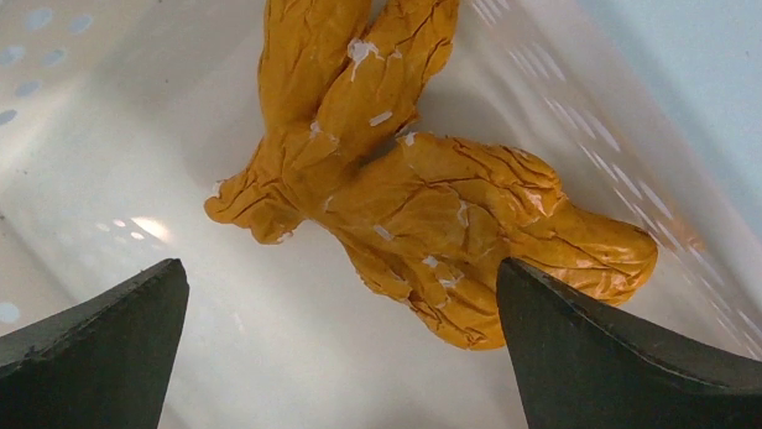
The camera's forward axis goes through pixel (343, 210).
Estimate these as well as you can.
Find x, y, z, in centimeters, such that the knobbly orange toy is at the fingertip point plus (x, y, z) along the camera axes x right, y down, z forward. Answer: (2.9, -1.8, -0.4)
